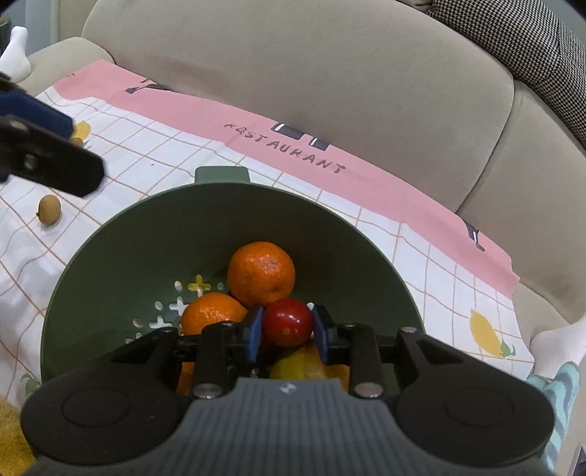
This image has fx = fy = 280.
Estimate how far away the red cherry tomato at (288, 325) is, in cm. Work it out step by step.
True span ≈ 2.5 cm
Endpoints: (288, 298), (288, 348)
Span in pixels = 348 - 298 = 50 px
Depth = focal length · true span / span in pixels = 280 · 2.5 / 50 = 14.0 cm
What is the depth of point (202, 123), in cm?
32.8
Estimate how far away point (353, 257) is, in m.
0.165
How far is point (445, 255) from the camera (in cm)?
29.6
